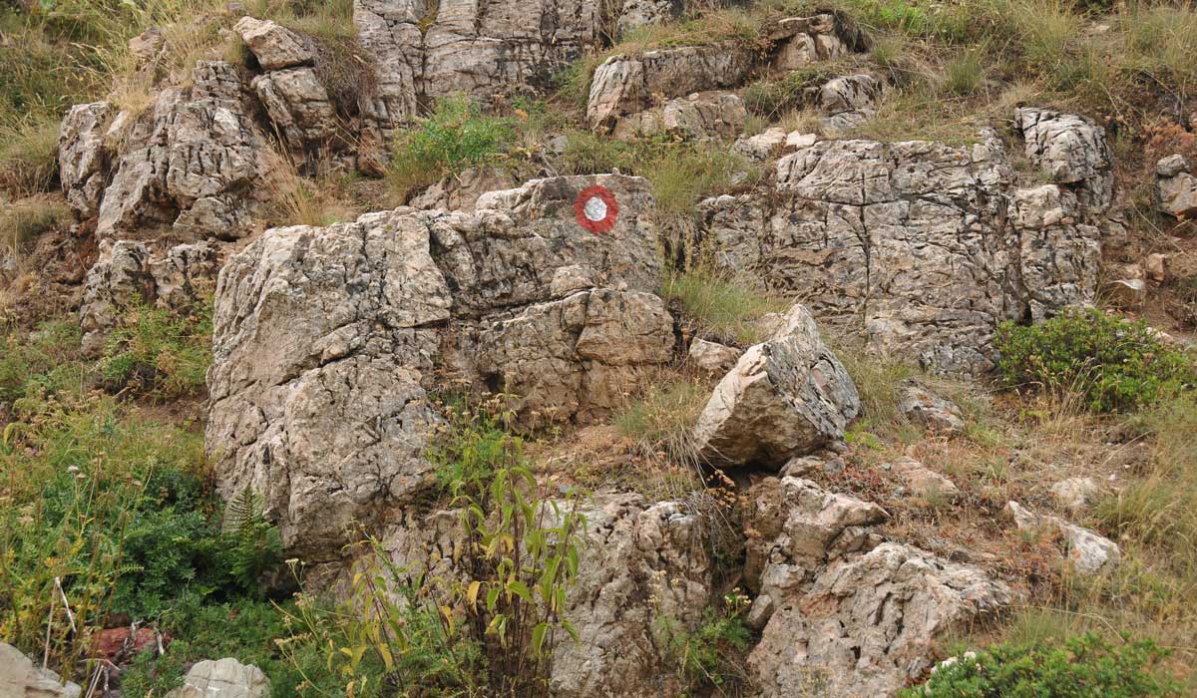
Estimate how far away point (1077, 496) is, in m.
4.96
